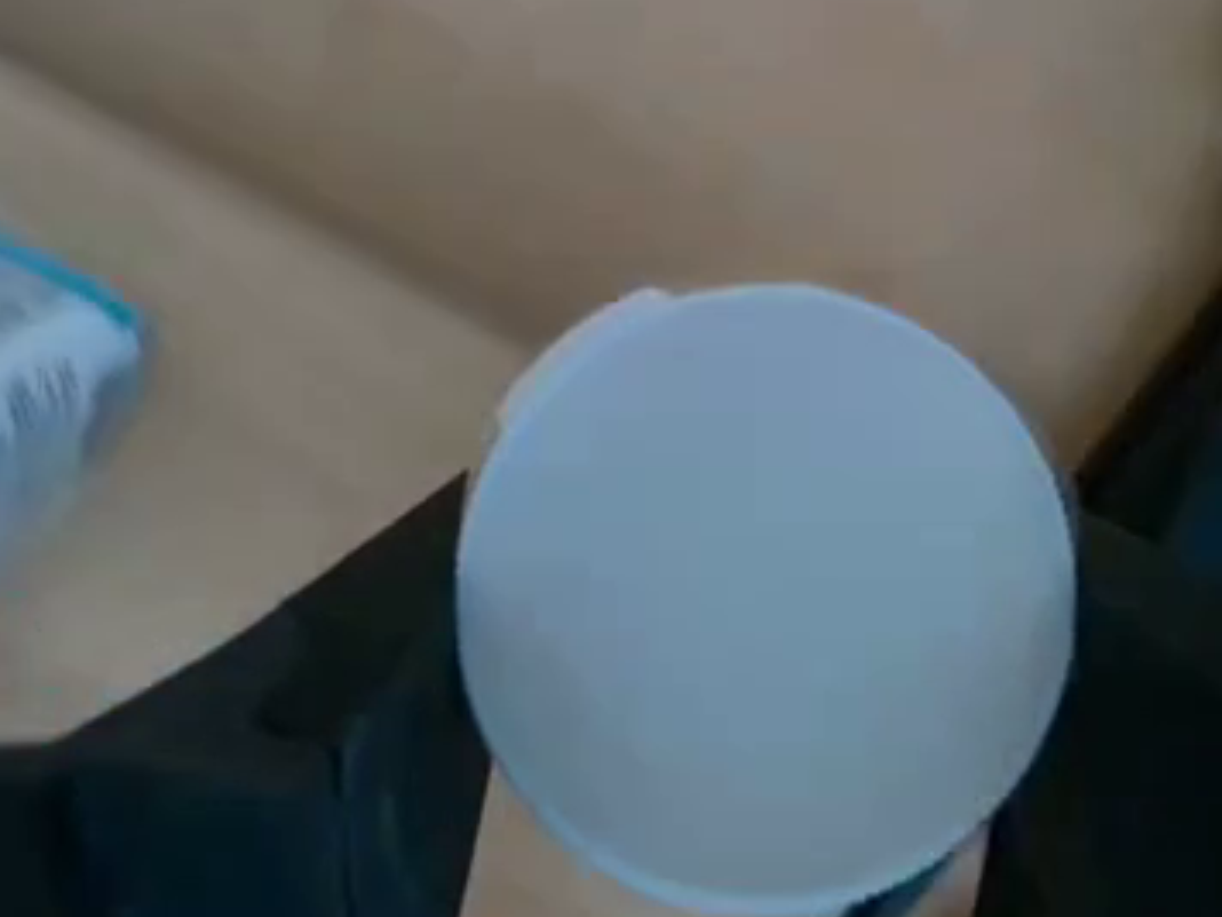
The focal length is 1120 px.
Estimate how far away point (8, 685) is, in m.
0.191
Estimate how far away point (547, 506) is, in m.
0.078
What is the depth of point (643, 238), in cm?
21.7
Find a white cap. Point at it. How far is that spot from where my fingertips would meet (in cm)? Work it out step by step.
Where the fingertips would meet: pixel (756, 505), depth ≈ 10.9 cm
White cap: pixel (763, 602), depth ≈ 7.7 cm
Ahead = object depth - fingertip depth = 7.7 - 10.9 = -3.2 cm
Right of the fingertips ≈ -0.3 cm
Down from the fingertips ≈ 0.1 cm
Straight-line distance = sqrt(ahead^2 + right^2 + down^2) = sqrt((-3.2)^2 + (-0.3)^2 + 0.1^2) = 3.2 cm
